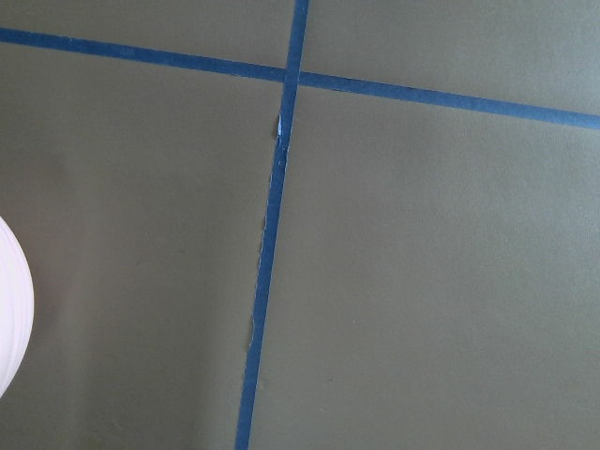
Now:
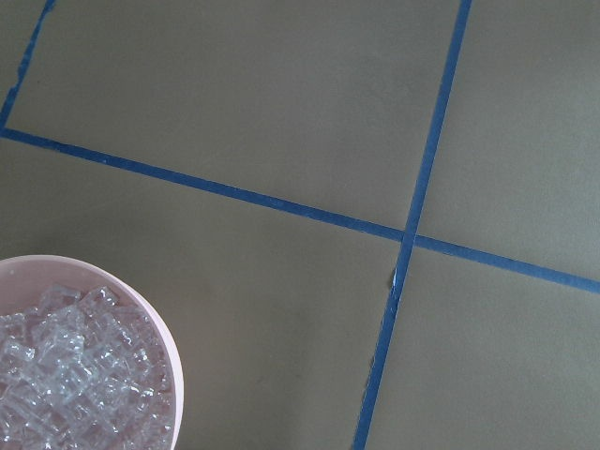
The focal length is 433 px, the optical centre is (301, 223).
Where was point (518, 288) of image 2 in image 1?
[420, 120]
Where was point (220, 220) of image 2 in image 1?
[58, 82]
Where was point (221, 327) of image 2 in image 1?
[82, 210]
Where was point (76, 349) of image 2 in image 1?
out of view
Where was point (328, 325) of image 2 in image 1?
[209, 190]
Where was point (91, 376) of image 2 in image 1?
out of view
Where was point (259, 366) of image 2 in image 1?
[134, 247]
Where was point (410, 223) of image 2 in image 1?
[291, 59]
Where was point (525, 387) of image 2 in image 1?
[433, 227]
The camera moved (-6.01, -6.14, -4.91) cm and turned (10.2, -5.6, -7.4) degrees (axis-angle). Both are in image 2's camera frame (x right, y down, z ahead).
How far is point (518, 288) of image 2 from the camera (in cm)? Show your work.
In image 1: (420, 120)
Lens distortion: small
Without the rotation = (420, 120) rotated by (-10.2, 5.6, 7.4) degrees = (471, 216)
Shift in y = 216 - 288 = -72 px
Pixels from centre = 216 - 223 = -7 px
Depth = (focal length × move down - pixels from centre × move ahead) / shift = (433 × (-6.14) - (-7) × (-4.91)) / (-72) = (-2658.62 - 34.37) / (-72) = -2692.99 / (-72) = 37.4 cm
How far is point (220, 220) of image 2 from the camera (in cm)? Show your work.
In image 1: (58, 82)
Lens distortion: small
Without the rotation = (58, 82) rotated by (-10.2, 5.6, 7.4) degrees = (133, 143)
Shift in x = 133 - 220 = -87 px
Pixels from centre = 133 - 301 = -168 px
Depth = (focal length × move right - pixels from centre × move ahead) / shift = (433 × (-6.01) - (-168) × (-4.91)) / (-87) = (-2602.33 - 824.88) / (-87) = -3427.21 / (-87) = 39.4 cm
